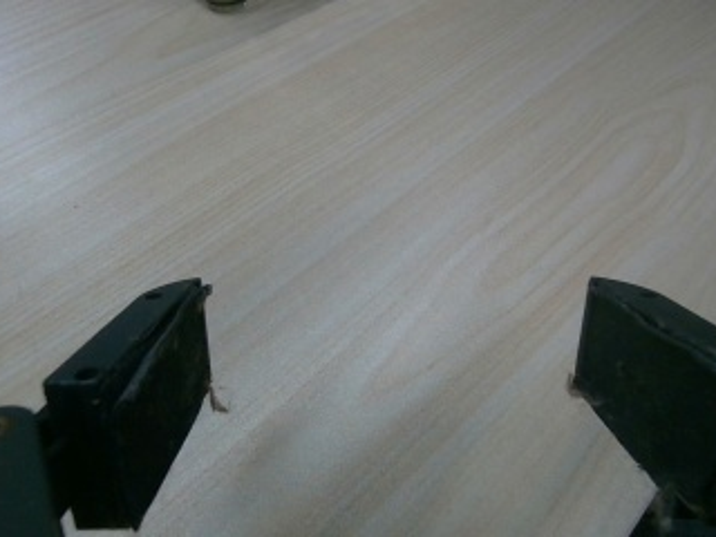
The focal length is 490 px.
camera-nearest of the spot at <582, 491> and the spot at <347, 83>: The spot at <582, 491>
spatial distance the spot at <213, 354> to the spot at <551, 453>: 3.8 inches
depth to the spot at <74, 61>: 8.4 inches
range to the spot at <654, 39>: 9.1 inches
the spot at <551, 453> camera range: 5.0 inches
